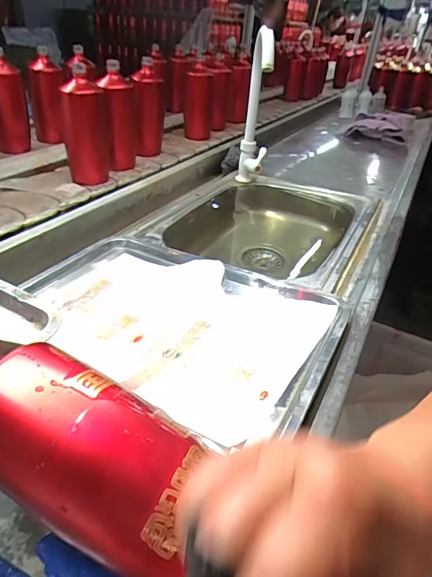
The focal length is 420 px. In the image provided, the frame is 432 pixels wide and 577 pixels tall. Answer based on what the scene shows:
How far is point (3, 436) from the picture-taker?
22.8 centimetres

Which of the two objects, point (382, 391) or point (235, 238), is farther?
point (382, 391)

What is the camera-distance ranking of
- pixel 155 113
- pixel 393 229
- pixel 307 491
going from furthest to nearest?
pixel 155 113
pixel 393 229
pixel 307 491

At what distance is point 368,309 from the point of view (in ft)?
1.77

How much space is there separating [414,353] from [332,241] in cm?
54.2

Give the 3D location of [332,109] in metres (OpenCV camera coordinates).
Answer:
(0.510, -0.781, 1.819)

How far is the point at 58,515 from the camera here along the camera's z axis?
21.6 cm

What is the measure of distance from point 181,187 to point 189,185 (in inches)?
1.43

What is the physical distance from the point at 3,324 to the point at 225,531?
33.8 centimetres

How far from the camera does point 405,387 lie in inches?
43.49

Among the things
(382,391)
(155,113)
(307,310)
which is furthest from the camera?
(382,391)

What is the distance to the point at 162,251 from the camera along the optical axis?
636 mm

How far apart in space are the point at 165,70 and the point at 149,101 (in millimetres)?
548

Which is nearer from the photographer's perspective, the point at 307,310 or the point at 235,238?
the point at 307,310

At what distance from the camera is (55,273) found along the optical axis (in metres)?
0.56

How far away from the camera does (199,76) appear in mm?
1142

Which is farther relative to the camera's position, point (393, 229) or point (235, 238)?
point (235, 238)

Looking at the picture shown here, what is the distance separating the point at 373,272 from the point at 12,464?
53.4 cm

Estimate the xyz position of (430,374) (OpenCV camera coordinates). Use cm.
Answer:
(58.5, 23.5, 113.4)

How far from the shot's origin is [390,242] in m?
0.71

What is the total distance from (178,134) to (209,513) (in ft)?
3.98

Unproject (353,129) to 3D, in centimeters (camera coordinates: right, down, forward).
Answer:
(47.4, -54.6, 143.4)

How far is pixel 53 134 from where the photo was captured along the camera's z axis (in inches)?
41.39
